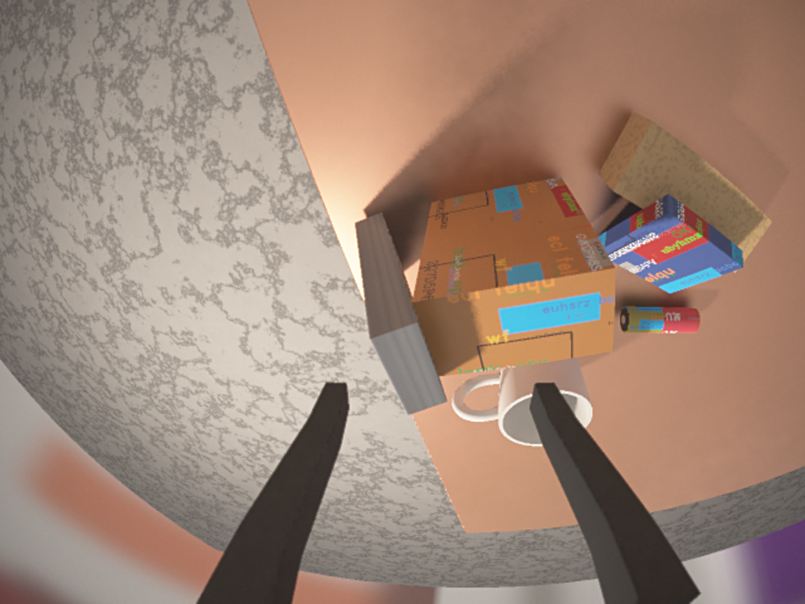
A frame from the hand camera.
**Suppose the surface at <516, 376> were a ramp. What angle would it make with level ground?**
about 87 degrees

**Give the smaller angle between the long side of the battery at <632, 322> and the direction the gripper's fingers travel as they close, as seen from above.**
about 4 degrees

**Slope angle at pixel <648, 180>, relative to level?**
about 0 degrees

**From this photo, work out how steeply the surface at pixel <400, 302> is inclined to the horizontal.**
about 90 degrees

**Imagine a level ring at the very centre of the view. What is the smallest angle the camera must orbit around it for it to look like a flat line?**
about 51 degrees

